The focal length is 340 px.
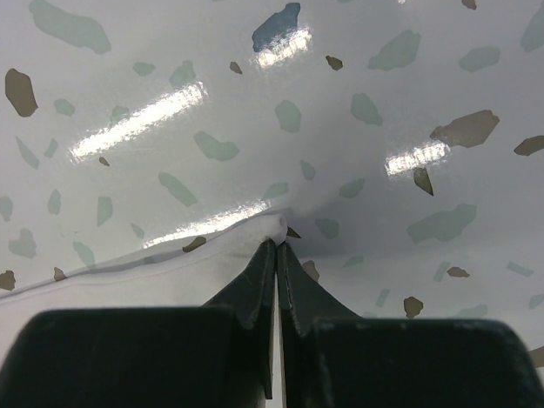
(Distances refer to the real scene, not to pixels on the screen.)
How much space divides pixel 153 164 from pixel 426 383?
137 mm

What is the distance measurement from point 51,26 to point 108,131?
0.136ft

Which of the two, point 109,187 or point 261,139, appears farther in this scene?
point 109,187

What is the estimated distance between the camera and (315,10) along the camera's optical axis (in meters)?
0.11

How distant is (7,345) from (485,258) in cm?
28.3

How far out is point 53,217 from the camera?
0.17 metres

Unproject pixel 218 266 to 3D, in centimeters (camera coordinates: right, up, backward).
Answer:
(-2.5, -3.0, -16.2)

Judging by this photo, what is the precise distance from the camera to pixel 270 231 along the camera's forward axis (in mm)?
148

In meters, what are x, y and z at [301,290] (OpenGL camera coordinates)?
(0.008, -0.023, -0.091)

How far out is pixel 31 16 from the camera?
0.423ft

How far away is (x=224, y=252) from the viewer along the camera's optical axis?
0.16 metres

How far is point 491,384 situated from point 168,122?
0.13 m

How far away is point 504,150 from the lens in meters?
0.12

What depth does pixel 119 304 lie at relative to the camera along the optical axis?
0.18 meters

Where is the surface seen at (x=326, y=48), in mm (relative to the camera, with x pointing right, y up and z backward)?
(18, 52, -114)

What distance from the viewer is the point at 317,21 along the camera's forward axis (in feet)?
0.36

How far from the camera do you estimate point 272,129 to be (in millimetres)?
129

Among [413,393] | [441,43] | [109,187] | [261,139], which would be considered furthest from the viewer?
[109,187]

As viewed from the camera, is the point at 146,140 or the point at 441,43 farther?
the point at 146,140

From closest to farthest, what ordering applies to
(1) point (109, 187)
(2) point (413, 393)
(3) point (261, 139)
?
(2) point (413, 393)
(3) point (261, 139)
(1) point (109, 187)

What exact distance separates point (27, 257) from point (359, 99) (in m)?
0.19

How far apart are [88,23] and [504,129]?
0.15 metres

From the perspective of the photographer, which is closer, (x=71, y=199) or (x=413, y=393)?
(x=413, y=393)
